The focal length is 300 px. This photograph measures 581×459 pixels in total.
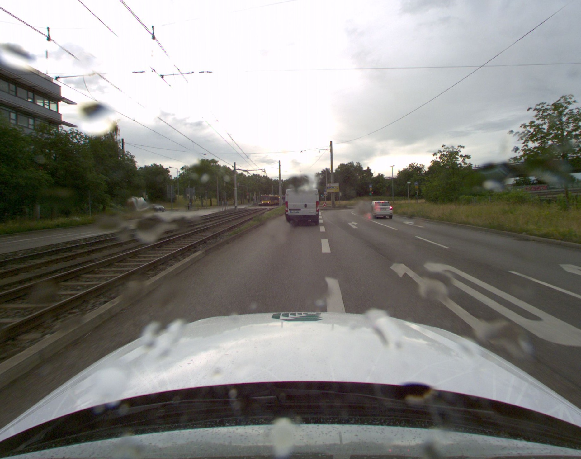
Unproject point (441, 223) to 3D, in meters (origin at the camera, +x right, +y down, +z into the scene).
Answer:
(9.34, -0.43, 18.68)

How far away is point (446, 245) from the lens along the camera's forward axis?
980 cm

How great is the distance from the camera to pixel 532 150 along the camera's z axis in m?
15.9

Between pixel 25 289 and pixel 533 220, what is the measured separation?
1626 centimetres

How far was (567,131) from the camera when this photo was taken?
46.2 feet

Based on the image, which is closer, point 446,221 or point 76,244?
point 76,244

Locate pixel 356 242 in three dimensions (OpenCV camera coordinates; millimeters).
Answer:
(2387, 419, 10908)

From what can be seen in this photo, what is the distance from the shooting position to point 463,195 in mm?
34678

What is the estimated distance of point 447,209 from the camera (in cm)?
2182

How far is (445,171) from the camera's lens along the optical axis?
24435mm

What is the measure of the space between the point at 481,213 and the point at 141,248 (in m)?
18.3

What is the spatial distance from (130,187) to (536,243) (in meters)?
41.8

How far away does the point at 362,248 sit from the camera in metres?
9.66

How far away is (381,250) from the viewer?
898 centimetres

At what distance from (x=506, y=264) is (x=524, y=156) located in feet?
39.0

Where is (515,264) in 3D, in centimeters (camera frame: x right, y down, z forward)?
(510, 78, 694)

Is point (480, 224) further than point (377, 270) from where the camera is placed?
Yes

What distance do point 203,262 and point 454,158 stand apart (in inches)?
917

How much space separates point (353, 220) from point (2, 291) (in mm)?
19484

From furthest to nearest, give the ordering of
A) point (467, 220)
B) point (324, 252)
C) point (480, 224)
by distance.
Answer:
point (467, 220) → point (480, 224) → point (324, 252)

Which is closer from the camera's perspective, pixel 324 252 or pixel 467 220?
pixel 324 252

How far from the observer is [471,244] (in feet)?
32.7

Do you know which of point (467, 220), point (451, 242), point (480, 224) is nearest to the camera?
point (451, 242)
